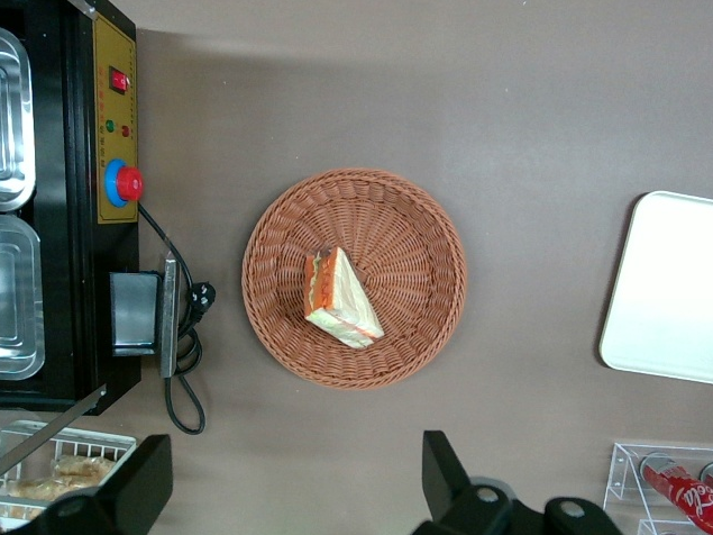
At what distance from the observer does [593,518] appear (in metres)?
0.092

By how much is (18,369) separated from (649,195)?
0.837 meters

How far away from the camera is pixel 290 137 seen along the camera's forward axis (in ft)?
1.931

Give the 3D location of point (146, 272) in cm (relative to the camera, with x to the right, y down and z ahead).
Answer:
(-26.6, 0.7, 55.1)

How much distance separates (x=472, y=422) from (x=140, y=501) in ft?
1.976

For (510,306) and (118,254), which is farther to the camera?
(510,306)

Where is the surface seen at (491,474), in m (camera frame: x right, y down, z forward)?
(0.208, 0.319, 0.662)

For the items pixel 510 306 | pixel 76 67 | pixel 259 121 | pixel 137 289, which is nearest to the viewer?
pixel 76 67

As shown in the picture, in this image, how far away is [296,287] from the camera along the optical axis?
1.981ft

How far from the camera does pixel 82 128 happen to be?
470mm

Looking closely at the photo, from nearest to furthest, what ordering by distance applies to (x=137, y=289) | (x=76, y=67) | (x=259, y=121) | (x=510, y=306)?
1. (x=76, y=67)
2. (x=137, y=289)
3. (x=259, y=121)
4. (x=510, y=306)

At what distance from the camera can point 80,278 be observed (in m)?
0.489

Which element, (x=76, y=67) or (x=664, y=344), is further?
(x=664, y=344)

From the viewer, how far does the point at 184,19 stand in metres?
0.567

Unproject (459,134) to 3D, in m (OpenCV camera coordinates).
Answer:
(0.141, -0.181, 0.594)

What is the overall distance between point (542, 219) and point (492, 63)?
0.223m

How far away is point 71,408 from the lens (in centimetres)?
47.7

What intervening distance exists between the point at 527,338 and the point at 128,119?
2.024 feet

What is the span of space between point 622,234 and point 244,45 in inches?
22.95

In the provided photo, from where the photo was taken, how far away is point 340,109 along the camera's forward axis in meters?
0.586

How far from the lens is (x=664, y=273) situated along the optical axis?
0.623 metres

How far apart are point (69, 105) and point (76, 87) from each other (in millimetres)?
21

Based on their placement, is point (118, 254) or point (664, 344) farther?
point (664, 344)
